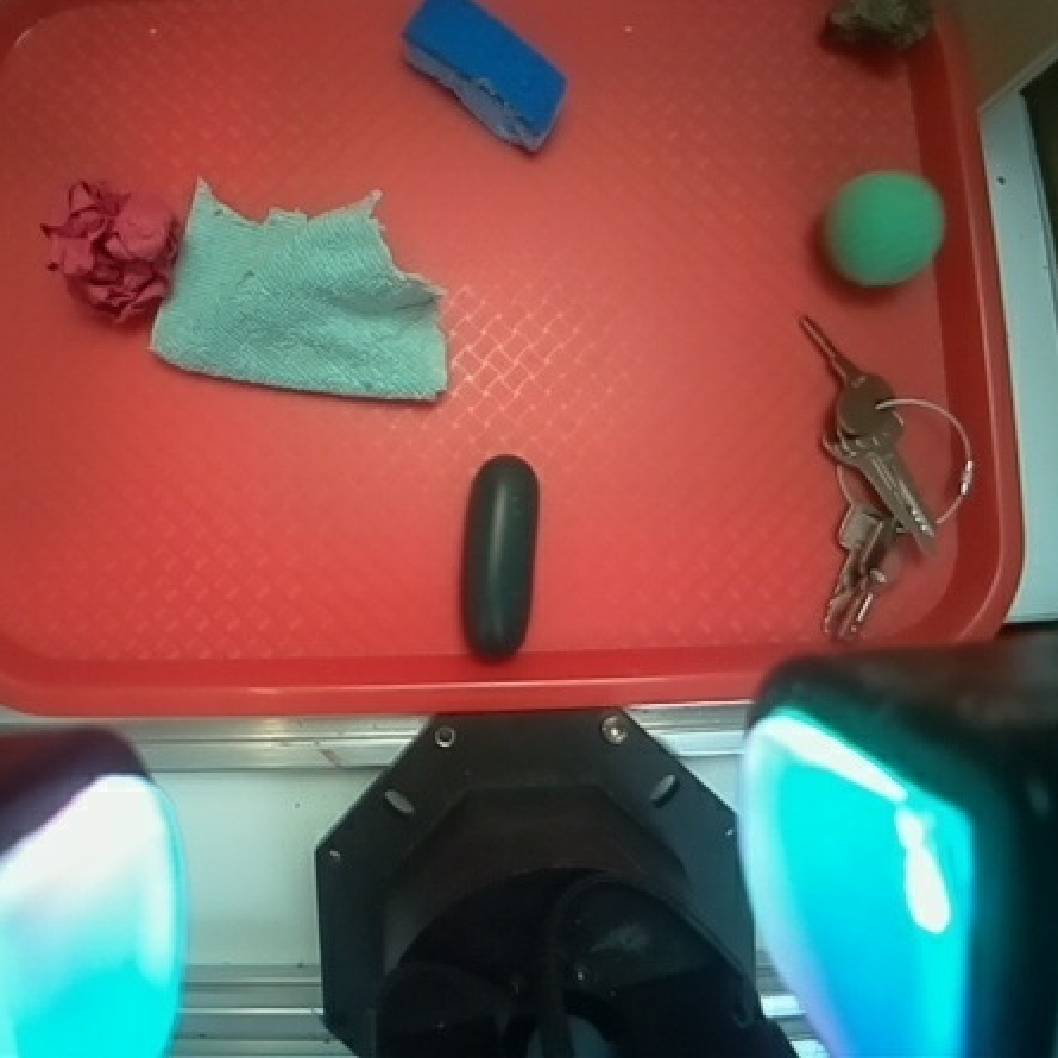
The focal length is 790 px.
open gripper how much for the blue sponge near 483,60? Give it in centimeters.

3.6 cm.

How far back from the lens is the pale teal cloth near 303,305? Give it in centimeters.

30.4 cm.

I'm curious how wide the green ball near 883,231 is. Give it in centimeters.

4.5 cm.

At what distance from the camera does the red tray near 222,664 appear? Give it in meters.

0.301 m.

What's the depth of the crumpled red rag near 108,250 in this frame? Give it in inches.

11.7 in.

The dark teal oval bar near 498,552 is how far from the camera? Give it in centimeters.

28.7 cm.

